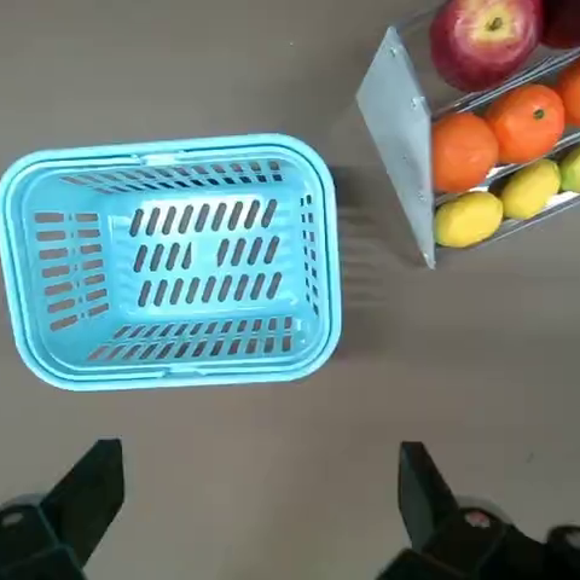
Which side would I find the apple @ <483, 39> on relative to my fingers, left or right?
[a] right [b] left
a
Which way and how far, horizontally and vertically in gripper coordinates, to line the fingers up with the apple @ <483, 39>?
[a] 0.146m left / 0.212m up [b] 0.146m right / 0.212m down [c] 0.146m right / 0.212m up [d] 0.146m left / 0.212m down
c
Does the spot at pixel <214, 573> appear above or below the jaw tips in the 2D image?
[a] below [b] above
a
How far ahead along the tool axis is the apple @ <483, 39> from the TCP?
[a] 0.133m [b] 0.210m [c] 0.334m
b
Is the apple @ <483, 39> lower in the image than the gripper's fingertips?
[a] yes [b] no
b
